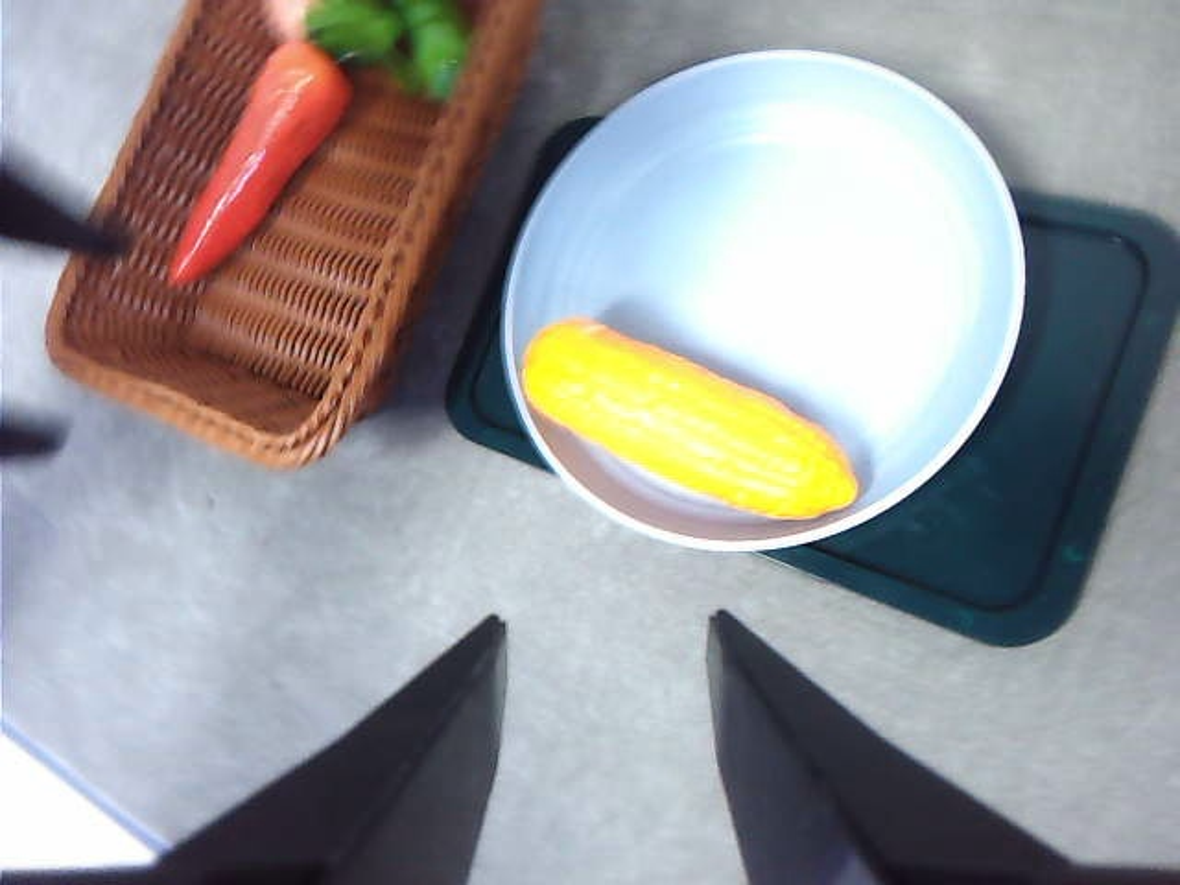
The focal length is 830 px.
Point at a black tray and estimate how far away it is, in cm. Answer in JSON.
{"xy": [985, 554], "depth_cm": 29.5}
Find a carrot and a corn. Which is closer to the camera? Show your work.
Carrot: pixel (301, 93), depth: about 40.0 cm
Corn: pixel (710, 434), depth: about 29.6 cm
Depths: 29.6 < 40.0
Answer: corn
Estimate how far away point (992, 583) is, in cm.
29.2
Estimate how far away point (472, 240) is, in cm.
40.2
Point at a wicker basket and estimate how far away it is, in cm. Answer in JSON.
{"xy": [264, 358], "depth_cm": 41.7}
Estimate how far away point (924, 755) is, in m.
0.291
